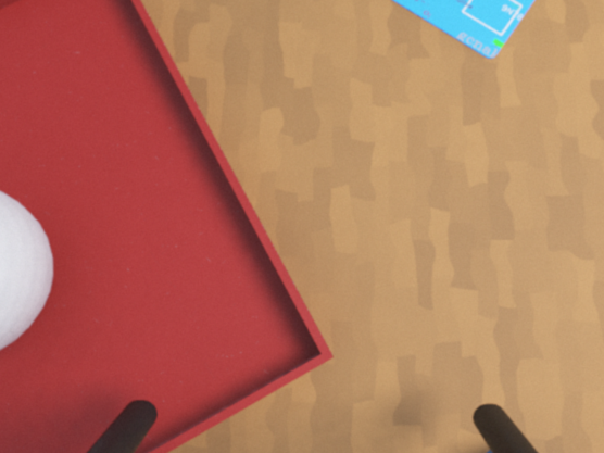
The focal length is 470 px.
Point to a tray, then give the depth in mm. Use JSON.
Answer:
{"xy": [115, 234], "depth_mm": 206}

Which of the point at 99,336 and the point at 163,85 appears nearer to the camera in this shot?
the point at 99,336

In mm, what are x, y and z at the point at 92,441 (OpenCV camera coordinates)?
(-83, 85, 191)

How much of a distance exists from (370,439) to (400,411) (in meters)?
0.016

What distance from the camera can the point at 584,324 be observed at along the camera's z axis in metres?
0.194

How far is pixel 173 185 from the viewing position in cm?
21.0

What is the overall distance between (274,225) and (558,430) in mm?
144

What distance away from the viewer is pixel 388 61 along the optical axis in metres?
0.220

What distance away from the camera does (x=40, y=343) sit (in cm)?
19.9

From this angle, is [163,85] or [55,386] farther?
[163,85]

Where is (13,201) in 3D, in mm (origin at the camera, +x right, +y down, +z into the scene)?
(-105, -9, 176)

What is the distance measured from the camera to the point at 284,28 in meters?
0.226

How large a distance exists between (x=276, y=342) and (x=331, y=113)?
10.5cm

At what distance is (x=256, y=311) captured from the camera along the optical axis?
0.648ft

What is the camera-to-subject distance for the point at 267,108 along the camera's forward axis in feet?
0.716

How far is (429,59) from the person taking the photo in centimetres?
22.0

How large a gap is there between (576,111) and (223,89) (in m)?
0.163
